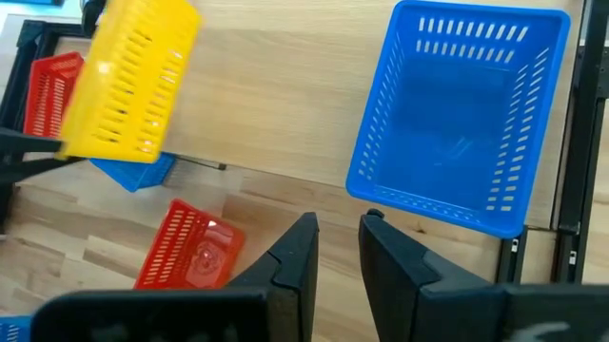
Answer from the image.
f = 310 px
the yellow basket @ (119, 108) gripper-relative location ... 17.9 cm left, 1.4 cm up, 17.6 cm forward
